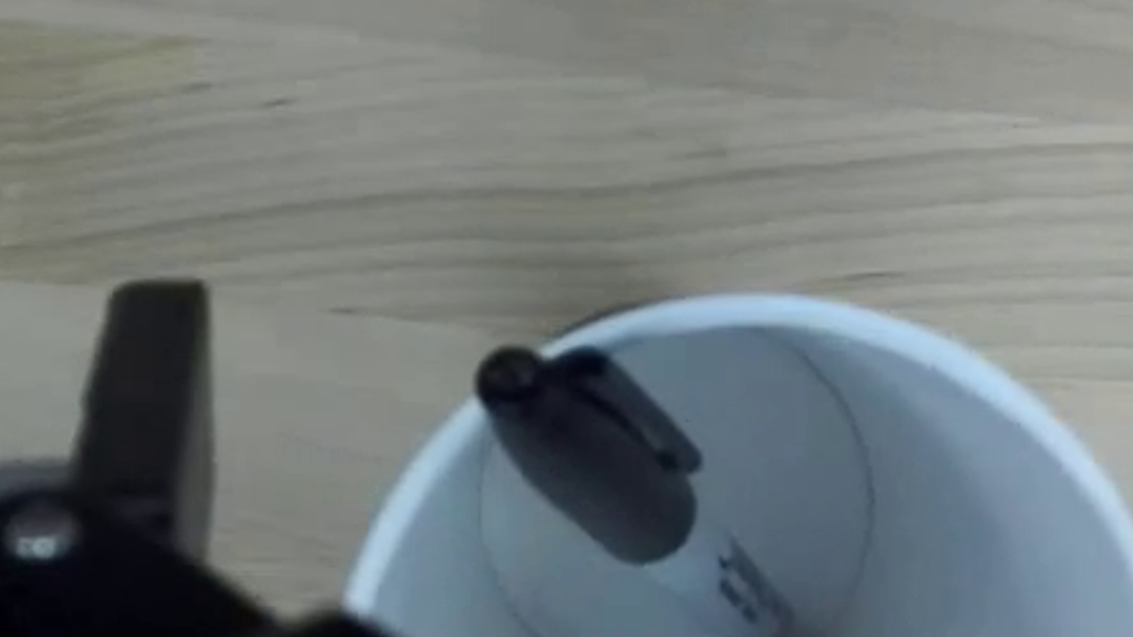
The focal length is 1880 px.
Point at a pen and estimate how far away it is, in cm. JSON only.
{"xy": [592, 441], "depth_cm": 18.7}
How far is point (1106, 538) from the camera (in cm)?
20.0
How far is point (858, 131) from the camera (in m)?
0.298
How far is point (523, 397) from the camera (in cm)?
17.7
